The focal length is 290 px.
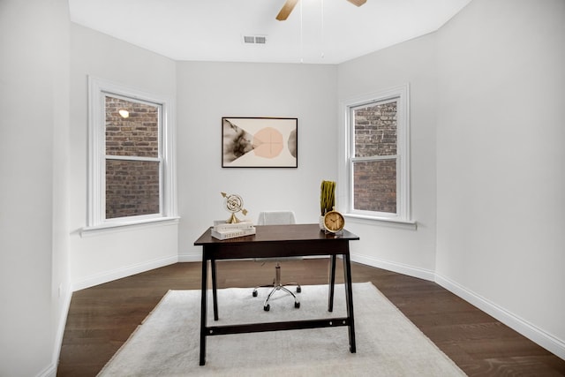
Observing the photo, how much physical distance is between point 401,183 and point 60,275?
3612 millimetres

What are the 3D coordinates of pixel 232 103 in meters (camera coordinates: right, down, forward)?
(-0.71, -1.21, 4.20)

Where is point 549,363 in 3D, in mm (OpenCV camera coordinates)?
(1711, 1120, 1884)

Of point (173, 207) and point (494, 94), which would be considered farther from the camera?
point (173, 207)

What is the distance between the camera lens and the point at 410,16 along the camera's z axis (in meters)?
3.08

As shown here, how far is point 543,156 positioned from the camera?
6.81 feet

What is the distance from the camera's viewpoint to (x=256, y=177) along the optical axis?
4.24 m

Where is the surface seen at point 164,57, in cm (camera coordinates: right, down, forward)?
(-160, -177, 399)

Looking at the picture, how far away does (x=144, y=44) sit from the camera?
367 centimetres

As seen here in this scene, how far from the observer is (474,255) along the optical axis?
2.78 metres

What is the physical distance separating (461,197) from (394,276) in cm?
122

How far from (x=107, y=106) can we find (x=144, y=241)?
5.63 feet

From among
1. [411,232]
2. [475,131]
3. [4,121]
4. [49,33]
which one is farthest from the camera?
[411,232]

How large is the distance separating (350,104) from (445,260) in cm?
232

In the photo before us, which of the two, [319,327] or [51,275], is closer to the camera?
[51,275]

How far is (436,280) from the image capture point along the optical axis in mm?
3367

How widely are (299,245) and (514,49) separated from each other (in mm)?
2294

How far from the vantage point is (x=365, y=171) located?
4.08 m

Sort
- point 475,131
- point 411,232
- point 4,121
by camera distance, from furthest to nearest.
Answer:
point 411,232
point 475,131
point 4,121

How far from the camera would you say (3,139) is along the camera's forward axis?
1.49 metres

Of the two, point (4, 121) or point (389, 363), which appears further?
point (389, 363)

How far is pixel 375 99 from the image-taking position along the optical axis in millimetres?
3900

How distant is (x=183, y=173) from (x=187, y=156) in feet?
0.80
